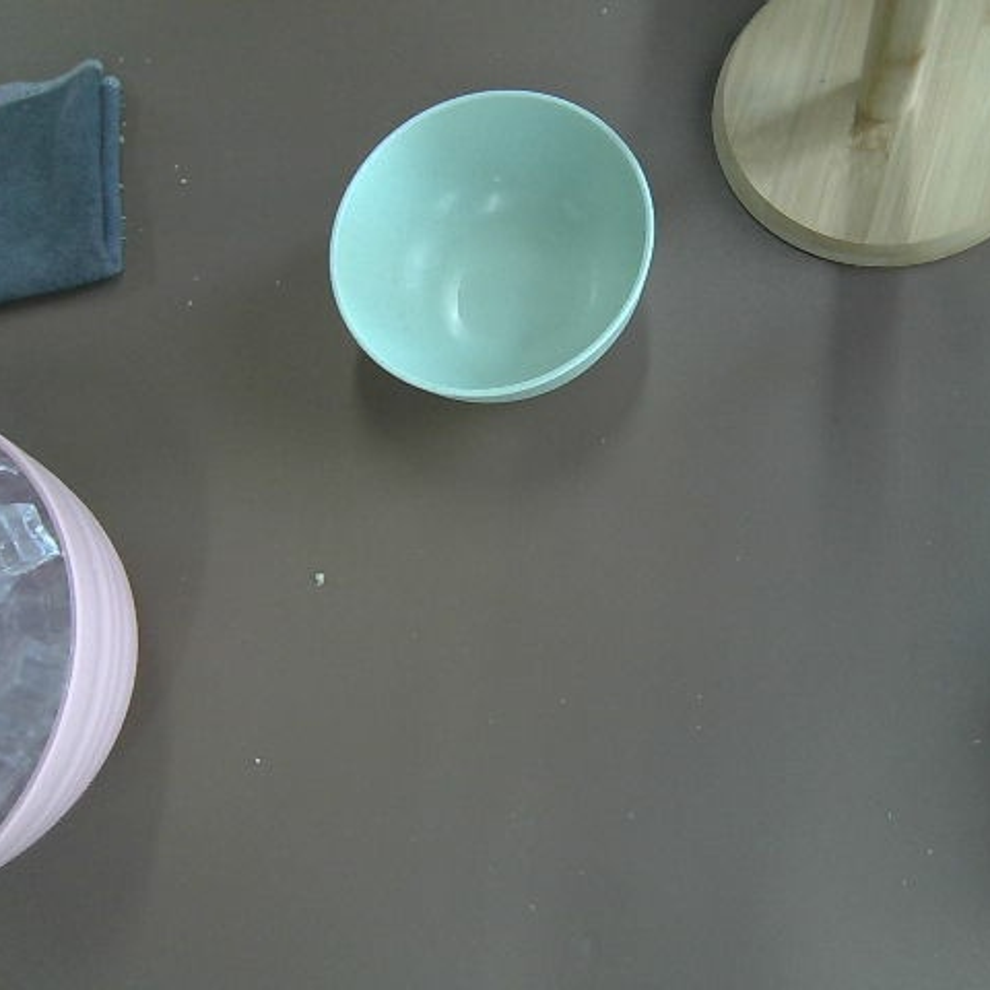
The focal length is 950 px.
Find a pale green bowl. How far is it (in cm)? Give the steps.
Location: (493, 236)
Endpoints: (422, 386), (564, 102)
Size in the image = sqrt((564 - 422)^2 + (386 - 102)^2) = 318 px
True size: about 13.2 cm
Depth = focal length * true size / size in the image = 950 * 13.2 / 318 = 39.4 cm
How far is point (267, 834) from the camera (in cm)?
40.6
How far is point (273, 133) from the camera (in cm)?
48.6
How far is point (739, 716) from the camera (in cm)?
38.3
